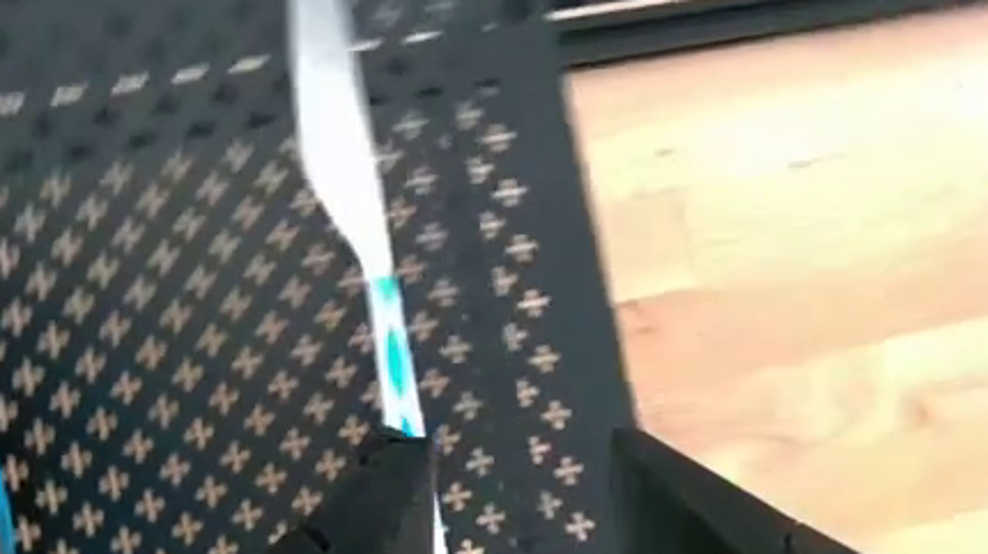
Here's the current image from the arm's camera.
Looking at the image, how far left or right of the fingertips is the knife at (352, 203)? 3.6 centimetres left
Along the direction of approach, how far does the knife at (352, 203) lie ahead of the tips? approx. 10.1 centimetres
In the end effector frame, what up/down move lines me up with the knife at (352, 203)? 1.8 centimetres up
